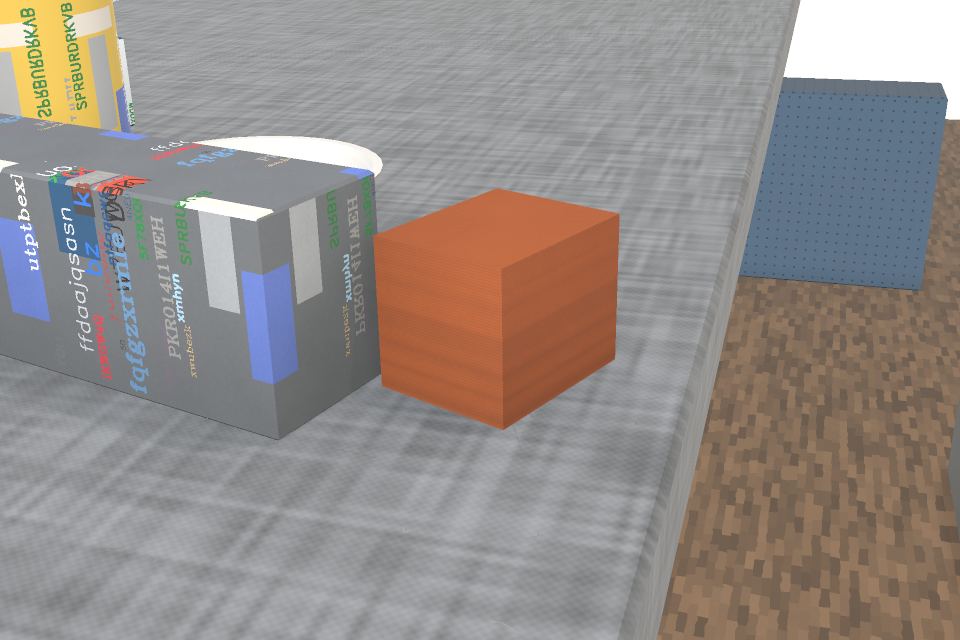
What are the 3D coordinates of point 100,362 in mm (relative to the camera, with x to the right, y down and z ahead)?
(-84, 9, 252)

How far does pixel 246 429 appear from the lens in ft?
0.77

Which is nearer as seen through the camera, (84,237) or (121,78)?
(84,237)

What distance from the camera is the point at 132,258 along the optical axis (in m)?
0.23

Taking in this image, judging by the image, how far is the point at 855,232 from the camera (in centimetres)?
276.3

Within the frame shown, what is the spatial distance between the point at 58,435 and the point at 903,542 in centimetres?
177.3

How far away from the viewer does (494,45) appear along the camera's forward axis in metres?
0.66

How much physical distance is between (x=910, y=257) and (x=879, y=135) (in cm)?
31.2

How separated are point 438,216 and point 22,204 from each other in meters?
0.09

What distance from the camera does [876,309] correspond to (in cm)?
267.5

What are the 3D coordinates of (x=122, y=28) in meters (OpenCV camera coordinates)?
(-0.234, -0.191, 0.745)

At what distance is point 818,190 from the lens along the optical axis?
2749 mm

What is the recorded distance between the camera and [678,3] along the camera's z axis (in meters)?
0.81

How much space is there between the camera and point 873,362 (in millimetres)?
2411

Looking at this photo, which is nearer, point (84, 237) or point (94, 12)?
point (84, 237)

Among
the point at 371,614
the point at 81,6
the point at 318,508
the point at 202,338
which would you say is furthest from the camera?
the point at 81,6
